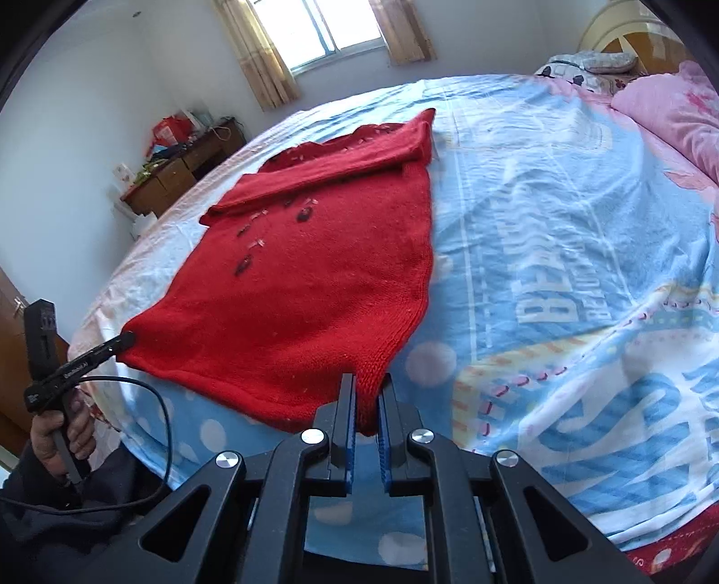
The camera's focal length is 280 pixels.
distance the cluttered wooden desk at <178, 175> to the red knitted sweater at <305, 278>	81.1 inches
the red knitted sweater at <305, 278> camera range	8.8 inches
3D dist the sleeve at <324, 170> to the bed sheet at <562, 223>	12.0 inches
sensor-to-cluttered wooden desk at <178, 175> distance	62.7 inches
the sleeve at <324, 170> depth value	14.2 inches
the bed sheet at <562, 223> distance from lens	6.9 inches
